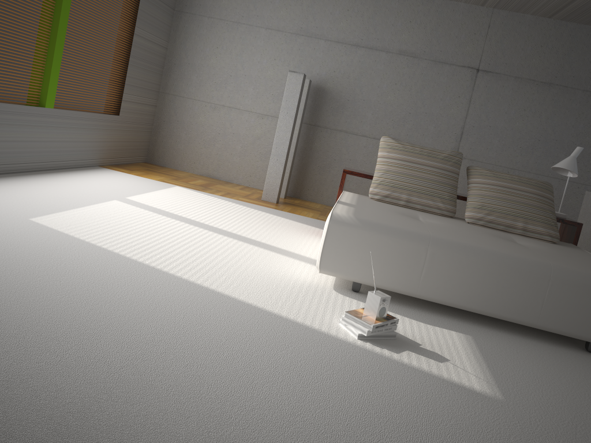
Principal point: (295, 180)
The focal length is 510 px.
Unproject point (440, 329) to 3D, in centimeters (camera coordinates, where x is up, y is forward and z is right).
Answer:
(-91, 313, 89)

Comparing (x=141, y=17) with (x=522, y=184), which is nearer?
(x=522, y=184)

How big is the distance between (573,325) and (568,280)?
0.29 m

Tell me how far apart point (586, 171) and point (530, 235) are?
3.23m

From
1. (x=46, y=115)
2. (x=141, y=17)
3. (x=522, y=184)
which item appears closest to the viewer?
(x=522, y=184)

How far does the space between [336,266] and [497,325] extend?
117 centimetres

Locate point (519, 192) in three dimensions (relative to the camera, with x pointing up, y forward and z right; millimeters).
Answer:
(-108, 4507, 1976)

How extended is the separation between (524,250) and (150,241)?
264 cm

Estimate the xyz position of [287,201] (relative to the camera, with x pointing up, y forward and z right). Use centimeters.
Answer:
(-29, 697, -11)

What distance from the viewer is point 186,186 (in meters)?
6.36

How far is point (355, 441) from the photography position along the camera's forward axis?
1.77 meters

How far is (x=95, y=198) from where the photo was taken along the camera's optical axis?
4631 millimetres

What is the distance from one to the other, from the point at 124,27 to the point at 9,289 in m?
5.11

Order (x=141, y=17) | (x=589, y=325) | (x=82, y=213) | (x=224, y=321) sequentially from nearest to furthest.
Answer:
1. (x=224, y=321)
2. (x=589, y=325)
3. (x=82, y=213)
4. (x=141, y=17)

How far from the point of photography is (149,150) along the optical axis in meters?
7.77

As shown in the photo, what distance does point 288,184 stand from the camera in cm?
725

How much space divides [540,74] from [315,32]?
3.12 meters

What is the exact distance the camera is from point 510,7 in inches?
264

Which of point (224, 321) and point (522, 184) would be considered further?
point (522, 184)

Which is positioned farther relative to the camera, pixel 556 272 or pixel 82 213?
pixel 82 213

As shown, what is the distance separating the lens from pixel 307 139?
24.3ft

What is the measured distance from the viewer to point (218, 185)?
7.06m

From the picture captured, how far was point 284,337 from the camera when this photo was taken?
2.50 meters
